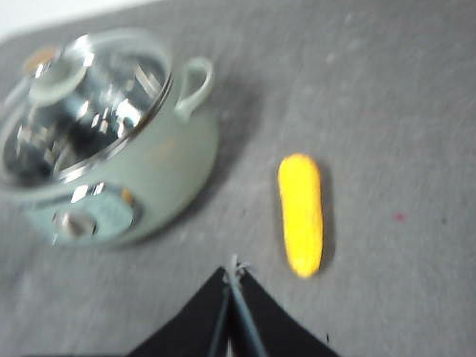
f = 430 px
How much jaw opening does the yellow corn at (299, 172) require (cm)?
About 3.6 centimetres, judging by the image.
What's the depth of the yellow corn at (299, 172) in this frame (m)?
It's 0.427 metres away.
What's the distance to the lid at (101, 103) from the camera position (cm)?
Maybe 55.9 centimetres.
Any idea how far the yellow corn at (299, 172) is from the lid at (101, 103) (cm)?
Around 28.7 centimetres, point to point.
